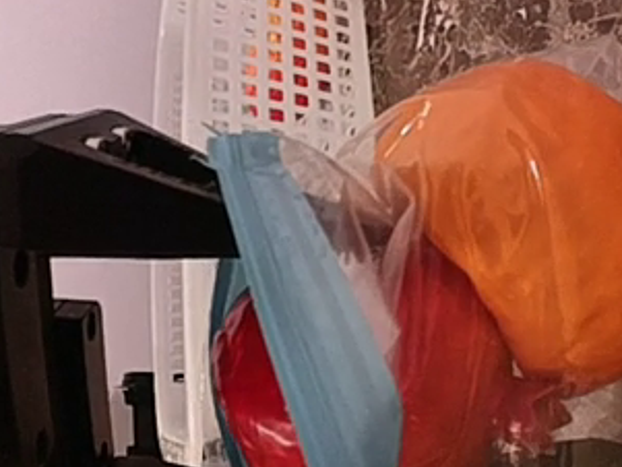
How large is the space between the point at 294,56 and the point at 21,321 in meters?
0.244

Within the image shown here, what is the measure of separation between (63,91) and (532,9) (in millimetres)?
609

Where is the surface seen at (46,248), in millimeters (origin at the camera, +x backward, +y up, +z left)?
(-122, -3, 48)

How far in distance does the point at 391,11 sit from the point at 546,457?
263 millimetres

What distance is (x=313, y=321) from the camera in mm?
89

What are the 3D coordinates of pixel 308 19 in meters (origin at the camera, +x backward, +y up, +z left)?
(-0.354, 0.110, 0.002)

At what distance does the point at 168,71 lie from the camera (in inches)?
22.76

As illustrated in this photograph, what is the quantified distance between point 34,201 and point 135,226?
19mm

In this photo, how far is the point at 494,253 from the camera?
127mm

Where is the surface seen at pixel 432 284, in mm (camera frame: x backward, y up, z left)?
(-133, -10, -23)

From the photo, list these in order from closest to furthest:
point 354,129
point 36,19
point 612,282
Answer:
point 612,282 < point 354,129 < point 36,19

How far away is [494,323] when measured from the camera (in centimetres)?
13.4

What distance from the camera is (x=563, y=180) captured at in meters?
0.124

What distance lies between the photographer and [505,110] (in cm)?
13.2

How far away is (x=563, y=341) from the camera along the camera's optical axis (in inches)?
4.95

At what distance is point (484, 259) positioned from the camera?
5.05 inches

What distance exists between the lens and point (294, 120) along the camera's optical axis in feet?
1.104

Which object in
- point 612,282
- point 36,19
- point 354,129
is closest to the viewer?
point 612,282

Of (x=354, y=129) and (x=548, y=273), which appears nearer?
(x=548, y=273)

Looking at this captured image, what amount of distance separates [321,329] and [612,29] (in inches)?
5.83
